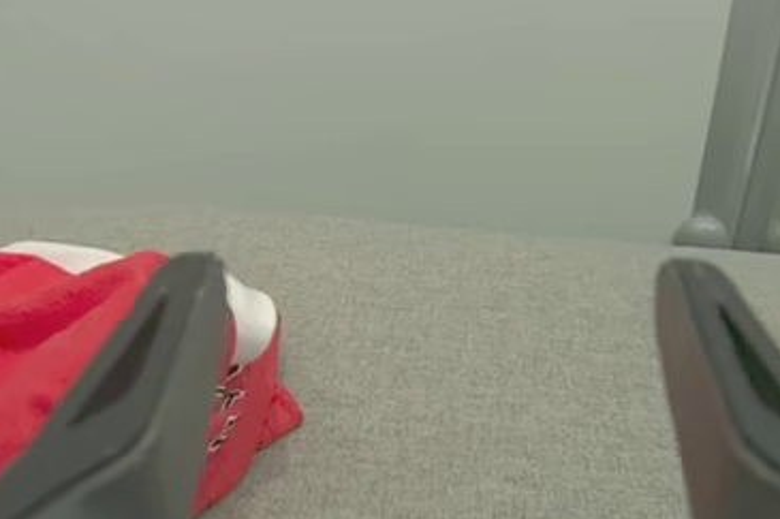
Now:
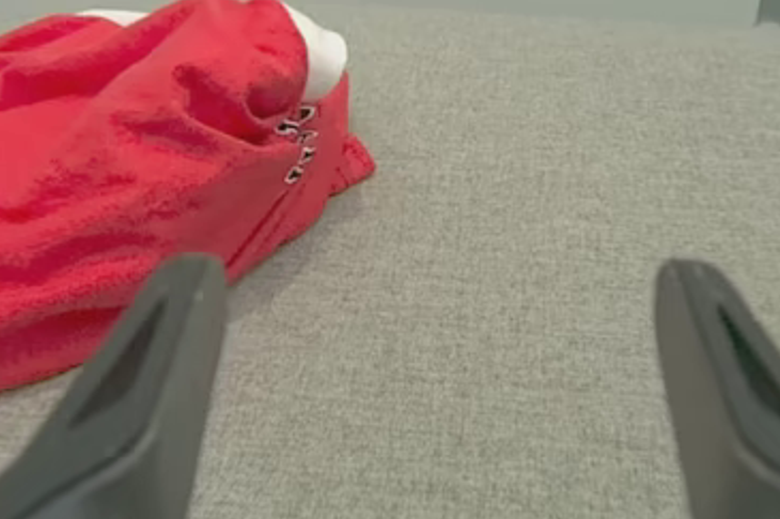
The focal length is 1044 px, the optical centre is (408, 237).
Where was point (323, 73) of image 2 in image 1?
[252, 340]
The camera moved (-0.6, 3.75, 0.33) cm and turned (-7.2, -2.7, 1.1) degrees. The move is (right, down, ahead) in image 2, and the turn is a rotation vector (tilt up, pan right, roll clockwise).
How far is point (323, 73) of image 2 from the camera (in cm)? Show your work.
In image 1: (252, 340)
Lens distortion: small
With the camera's turn undone = (252, 340) rotated by (7.2, 2.7, -1.1) degrees = (303, 211)
Disparity in y = 211 - 73 = 138 px
Pixels from centre = 211 - 237 = -26 px
Depth = (focal length * move down - pixels from centre * move ahead) / disparity = (1044 * 3.75 - (-26) * 0.33) / 138 = (3915 - (-8.58)) / 138 = 3923.58 / 138 = 28.4 cm
